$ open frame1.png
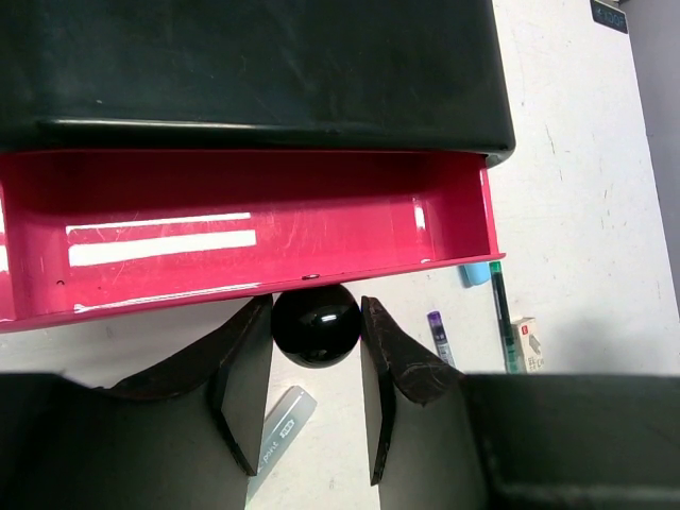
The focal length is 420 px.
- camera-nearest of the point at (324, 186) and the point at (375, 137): The point at (375, 137)
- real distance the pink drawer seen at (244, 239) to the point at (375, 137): 5.2 centimetres
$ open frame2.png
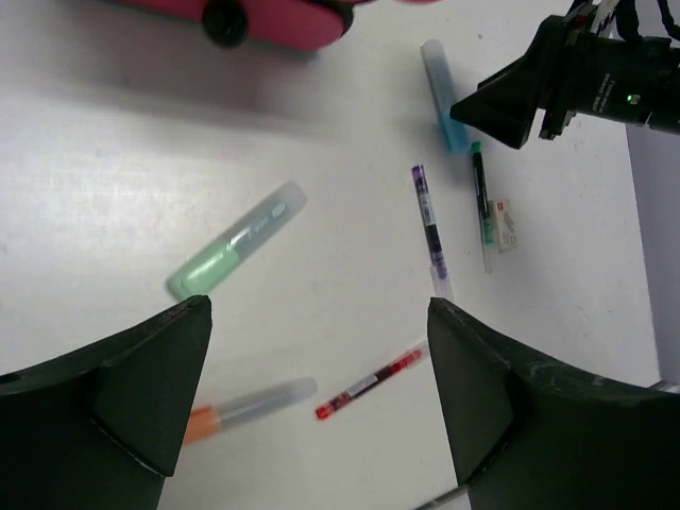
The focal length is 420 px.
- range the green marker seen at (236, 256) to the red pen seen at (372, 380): 15.5 centimetres
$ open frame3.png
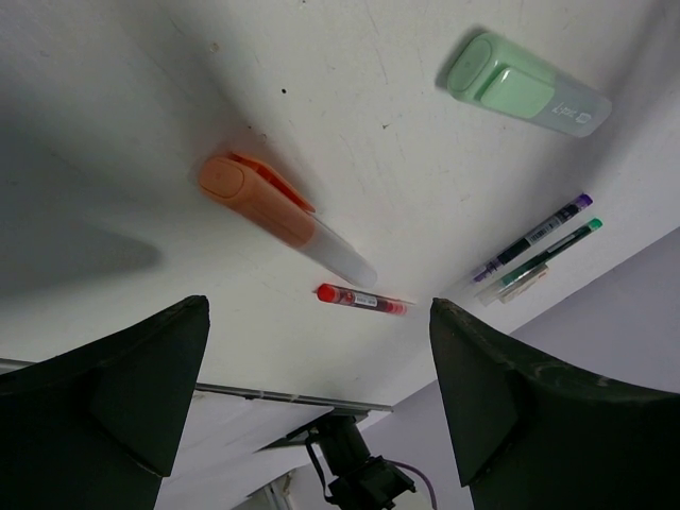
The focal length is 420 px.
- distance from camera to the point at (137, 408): 9.7 centimetres
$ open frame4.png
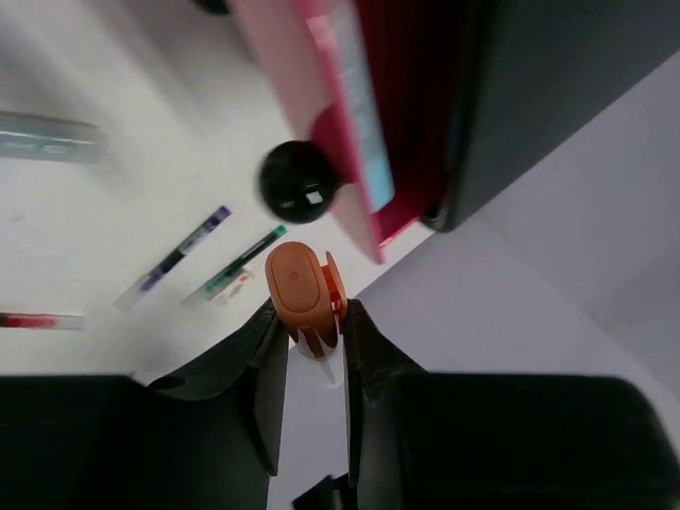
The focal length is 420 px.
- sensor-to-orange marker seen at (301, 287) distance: 11.1 centimetres
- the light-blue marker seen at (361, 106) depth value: 14.3 centimetres
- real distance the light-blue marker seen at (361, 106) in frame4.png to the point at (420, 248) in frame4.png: 82.0 centimetres
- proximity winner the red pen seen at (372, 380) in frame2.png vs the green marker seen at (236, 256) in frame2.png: The green marker
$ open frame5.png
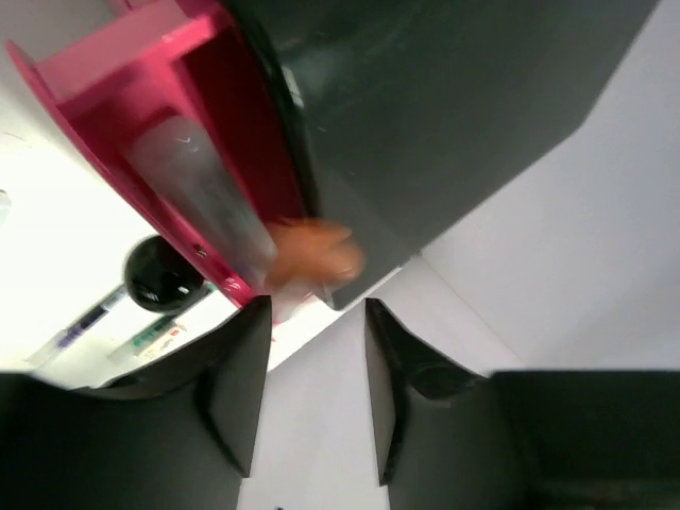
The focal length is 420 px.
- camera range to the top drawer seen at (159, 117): 11.2 centimetres
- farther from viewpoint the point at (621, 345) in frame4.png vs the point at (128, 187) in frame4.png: The point at (621, 345) in frame4.png
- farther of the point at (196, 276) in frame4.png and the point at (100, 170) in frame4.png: The point at (196, 276) in frame4.png
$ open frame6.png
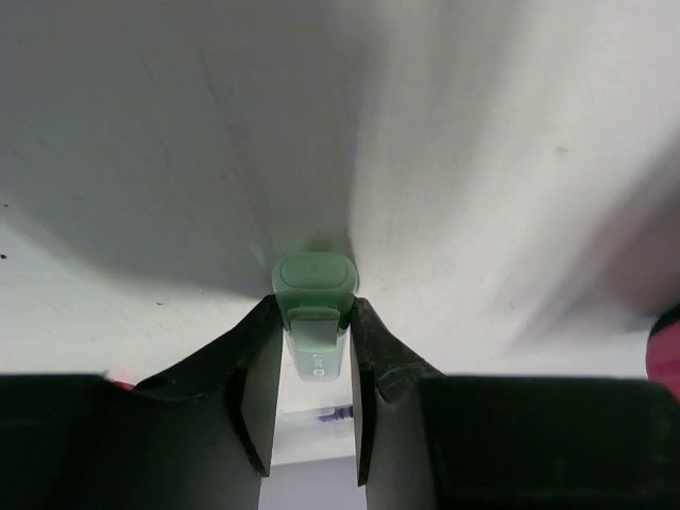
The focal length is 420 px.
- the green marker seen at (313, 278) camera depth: 12.4 centimetres
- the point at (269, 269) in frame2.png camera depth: 30.9 centimetres
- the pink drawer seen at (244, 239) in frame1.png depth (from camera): 13.6 centimetres
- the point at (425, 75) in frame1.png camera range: 13.5 centimetres
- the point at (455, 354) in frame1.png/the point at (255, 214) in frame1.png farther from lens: The point at (455, 354) in frame1.png
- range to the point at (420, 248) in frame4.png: 94.1 centimetres
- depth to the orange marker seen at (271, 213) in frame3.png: 13.4 centimetres
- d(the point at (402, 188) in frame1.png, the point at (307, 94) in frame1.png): 7.7 centimetres
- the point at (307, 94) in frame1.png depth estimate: 11.0 centimetres
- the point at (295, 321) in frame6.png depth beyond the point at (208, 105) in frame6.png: 5.0 centimetres
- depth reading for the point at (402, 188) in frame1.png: 17.7 centimetres
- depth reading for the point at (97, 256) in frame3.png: 14.0 centimetres
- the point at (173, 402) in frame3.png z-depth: 11.9 centimetres
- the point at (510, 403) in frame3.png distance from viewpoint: 8.1 centimetres
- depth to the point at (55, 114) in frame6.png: 7.8 centimetres
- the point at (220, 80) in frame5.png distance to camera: 11.3 centimetres
